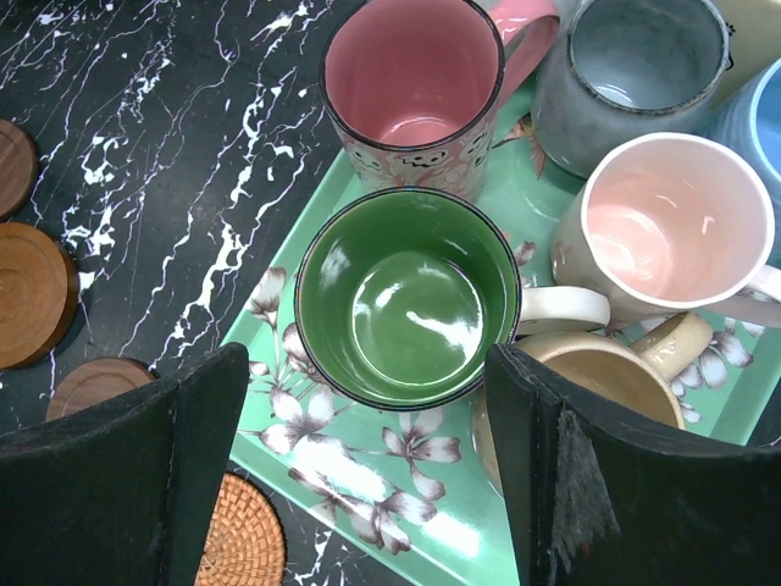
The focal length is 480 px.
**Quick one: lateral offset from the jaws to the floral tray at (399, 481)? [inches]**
Right 0.5 inches

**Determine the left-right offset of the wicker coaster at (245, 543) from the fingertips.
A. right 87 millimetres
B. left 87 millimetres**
B.

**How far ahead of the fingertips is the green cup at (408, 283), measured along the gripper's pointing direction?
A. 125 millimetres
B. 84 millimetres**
A.

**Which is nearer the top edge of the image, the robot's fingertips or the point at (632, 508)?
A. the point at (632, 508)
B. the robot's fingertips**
B.

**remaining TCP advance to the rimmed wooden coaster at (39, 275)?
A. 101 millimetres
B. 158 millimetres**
B.

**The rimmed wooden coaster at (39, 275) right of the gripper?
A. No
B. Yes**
A.

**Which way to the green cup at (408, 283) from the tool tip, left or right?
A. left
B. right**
B.

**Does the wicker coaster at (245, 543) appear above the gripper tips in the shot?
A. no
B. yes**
A.

